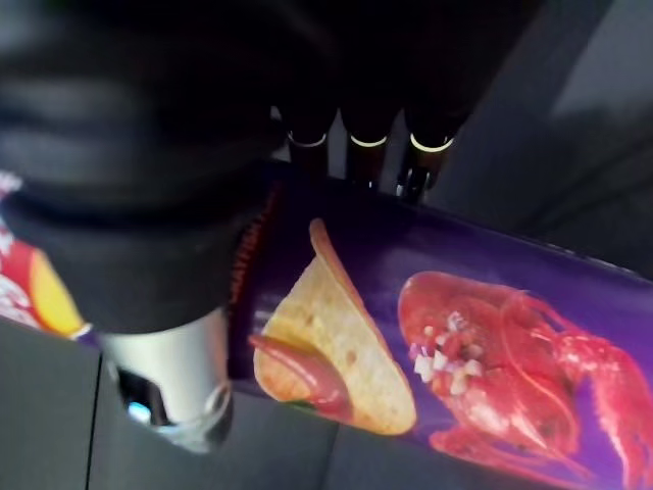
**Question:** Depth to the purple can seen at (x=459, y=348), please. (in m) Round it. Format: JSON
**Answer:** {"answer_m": 0.09}

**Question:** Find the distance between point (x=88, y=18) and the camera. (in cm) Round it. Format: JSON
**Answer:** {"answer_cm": 3}

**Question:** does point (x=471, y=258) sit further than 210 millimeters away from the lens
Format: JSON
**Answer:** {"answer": false}

